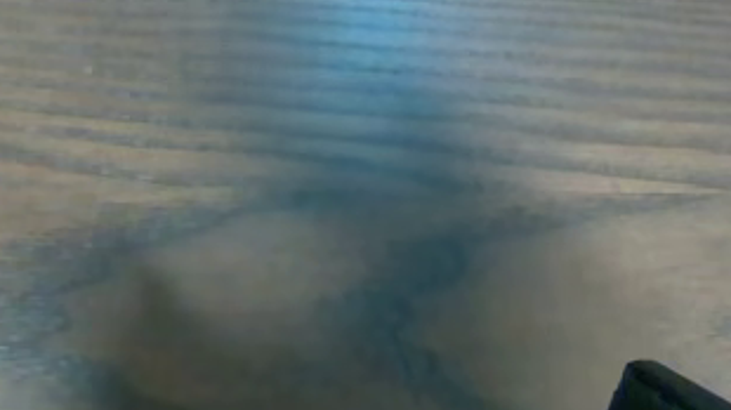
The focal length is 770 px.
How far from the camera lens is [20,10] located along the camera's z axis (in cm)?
20.8

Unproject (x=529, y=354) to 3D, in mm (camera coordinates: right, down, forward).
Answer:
(39, 36, 200)

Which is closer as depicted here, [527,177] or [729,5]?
[527,177]

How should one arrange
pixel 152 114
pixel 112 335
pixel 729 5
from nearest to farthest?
pixel 112 335, pixel 152 114, pixel 729 5

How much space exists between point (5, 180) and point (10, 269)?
0.081ft

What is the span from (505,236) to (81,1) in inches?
5.39

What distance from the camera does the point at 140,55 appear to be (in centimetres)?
21.0

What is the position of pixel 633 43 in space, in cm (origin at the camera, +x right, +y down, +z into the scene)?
(7.8, -4.8, 23.7)

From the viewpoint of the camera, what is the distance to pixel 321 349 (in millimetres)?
192

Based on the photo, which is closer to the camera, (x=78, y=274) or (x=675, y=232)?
(x=78, y=274)

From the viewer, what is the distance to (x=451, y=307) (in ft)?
0.659

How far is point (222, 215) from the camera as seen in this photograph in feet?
0.651

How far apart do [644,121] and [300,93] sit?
0.097 meters

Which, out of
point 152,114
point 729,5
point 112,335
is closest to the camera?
point 112,335

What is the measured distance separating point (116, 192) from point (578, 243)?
12.2 cm

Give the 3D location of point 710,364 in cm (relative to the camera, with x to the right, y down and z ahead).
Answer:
(8.4, 3.8, 20.7)

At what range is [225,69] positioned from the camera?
0.212 m

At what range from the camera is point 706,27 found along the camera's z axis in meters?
0.243

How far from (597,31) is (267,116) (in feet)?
0.338

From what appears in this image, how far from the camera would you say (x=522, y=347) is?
201 mm

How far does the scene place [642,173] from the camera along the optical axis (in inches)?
8.75

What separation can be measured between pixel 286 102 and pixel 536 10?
82mm

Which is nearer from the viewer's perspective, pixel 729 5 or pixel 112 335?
pixel 112 335
